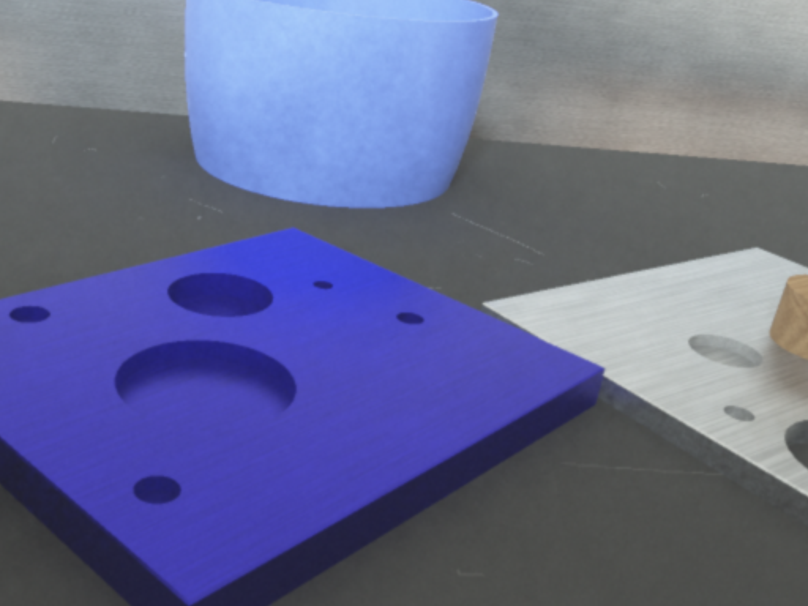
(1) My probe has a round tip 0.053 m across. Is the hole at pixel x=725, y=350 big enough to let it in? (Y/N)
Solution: N
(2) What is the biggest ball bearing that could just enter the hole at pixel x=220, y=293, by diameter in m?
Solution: 0.034 m
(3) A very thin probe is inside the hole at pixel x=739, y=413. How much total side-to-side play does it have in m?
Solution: 0.009 m
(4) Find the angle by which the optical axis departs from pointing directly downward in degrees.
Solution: 66°
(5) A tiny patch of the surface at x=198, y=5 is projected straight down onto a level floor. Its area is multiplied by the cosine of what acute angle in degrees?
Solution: 90°
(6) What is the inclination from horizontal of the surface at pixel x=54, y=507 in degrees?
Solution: 90°
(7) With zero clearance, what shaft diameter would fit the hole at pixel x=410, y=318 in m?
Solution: 0.009 m
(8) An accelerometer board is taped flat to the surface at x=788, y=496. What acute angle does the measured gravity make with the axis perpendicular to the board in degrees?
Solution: 89°
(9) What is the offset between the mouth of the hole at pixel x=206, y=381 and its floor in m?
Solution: 0.006 m
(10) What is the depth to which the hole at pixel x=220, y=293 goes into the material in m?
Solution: 0.008 m
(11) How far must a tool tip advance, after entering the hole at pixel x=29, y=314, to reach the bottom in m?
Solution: 0.004 m
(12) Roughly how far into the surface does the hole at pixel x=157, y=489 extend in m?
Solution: 0.004 m
